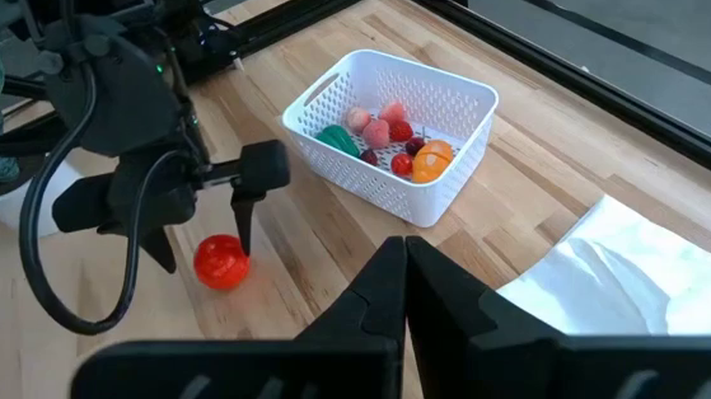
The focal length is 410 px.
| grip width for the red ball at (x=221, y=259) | 2.0 inches |
